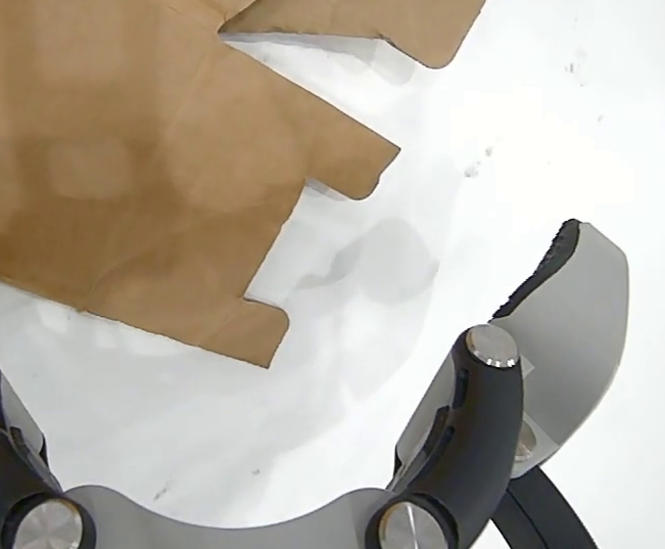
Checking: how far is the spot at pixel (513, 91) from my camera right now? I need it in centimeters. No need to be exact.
16

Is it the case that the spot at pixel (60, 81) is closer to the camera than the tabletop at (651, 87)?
Yes.

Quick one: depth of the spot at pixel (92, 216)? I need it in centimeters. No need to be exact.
11

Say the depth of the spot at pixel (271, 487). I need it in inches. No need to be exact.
6

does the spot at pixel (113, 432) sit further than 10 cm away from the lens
Yes.

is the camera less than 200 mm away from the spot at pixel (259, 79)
Yes.

